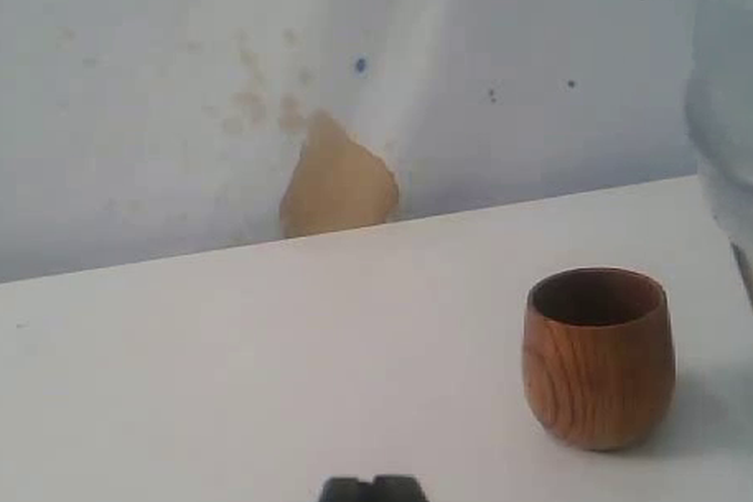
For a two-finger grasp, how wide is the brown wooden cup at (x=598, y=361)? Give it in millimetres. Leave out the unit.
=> 71
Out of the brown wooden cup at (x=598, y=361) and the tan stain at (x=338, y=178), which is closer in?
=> brown wooden cup
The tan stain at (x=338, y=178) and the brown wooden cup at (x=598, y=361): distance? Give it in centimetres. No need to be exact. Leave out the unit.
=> 42
